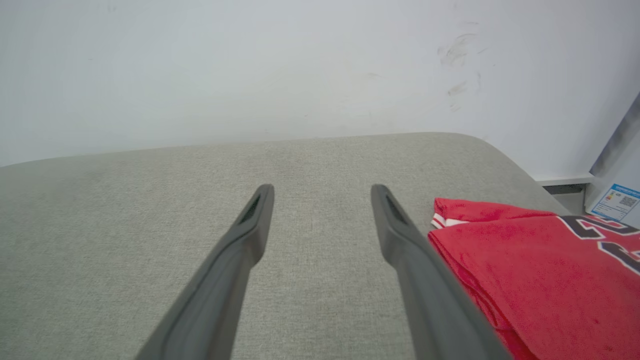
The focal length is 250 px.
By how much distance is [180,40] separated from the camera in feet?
1.708

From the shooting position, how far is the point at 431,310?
0.197 ft

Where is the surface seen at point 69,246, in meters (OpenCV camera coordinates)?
(-0.287, 0.080, 0.269)

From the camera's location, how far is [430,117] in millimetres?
627

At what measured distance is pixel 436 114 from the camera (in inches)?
24.50

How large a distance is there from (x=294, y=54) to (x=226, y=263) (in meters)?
0.559

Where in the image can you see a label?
(618, 197)

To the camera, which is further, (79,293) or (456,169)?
(456,169)

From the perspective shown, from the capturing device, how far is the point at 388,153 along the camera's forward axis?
1.309 feet

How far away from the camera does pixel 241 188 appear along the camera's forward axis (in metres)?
0.335

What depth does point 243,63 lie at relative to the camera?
0.550 meters

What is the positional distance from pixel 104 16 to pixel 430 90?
742mm

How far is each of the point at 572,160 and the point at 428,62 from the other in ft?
1.887

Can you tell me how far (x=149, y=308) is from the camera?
21.0 centimetres

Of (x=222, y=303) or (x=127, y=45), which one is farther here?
(x=127, y=45)

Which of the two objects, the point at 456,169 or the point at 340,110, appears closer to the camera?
the point at 456,169

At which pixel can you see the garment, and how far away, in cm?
[539, 270], 19.7 cm

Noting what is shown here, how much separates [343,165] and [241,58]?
0.367 m

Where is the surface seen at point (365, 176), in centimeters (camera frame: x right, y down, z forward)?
(6.6, -0.2, 34.6)
